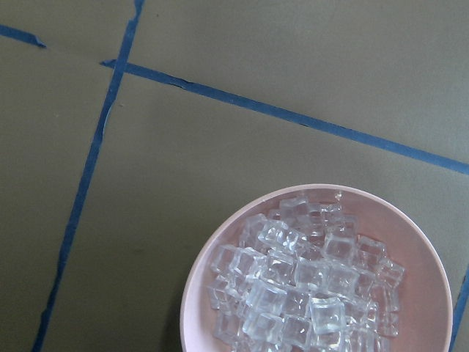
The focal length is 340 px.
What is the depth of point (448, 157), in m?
0.348
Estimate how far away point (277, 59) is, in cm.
33.9
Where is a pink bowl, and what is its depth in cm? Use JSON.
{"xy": [426, 314], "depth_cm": 27.2}
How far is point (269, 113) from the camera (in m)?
0.340
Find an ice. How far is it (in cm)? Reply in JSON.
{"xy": [327, 312], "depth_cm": 28.4}
